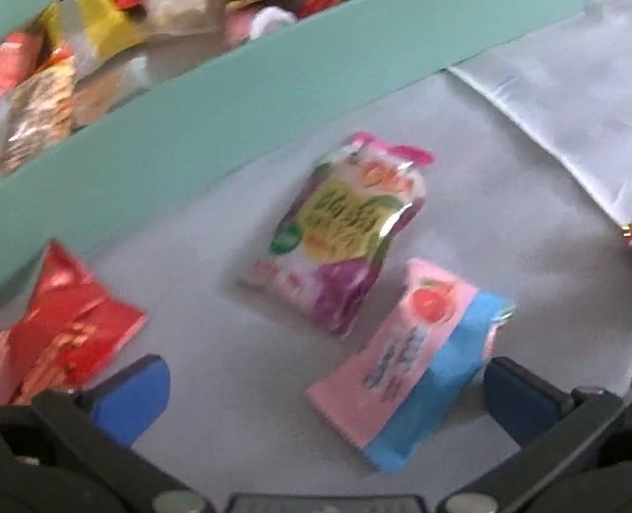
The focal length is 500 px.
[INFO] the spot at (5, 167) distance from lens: 19.0 cm
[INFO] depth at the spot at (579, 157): 19.3 cm
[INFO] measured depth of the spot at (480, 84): 22.1 cm
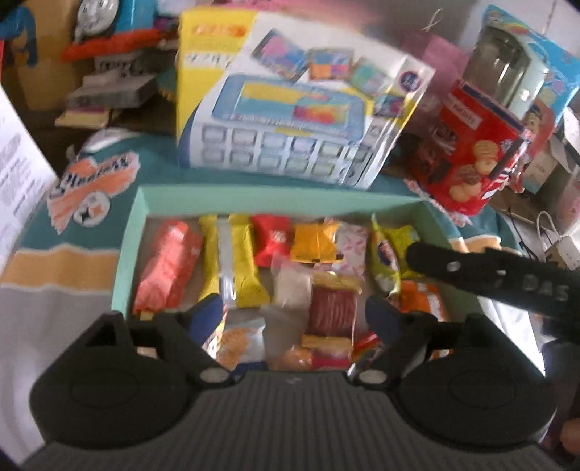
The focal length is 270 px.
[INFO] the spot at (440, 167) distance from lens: 43.0 cm
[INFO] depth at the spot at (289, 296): 25.7 cm
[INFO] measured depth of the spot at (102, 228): 27.2 cm
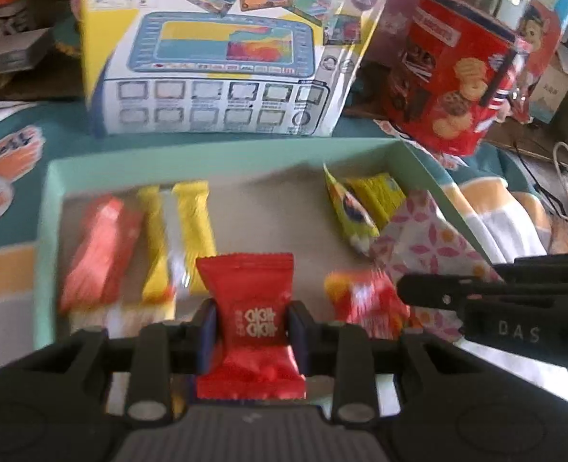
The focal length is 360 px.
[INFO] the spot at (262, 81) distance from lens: 37.4 cm
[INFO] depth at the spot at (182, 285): 26.6 cm
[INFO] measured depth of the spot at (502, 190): 46.4 cm
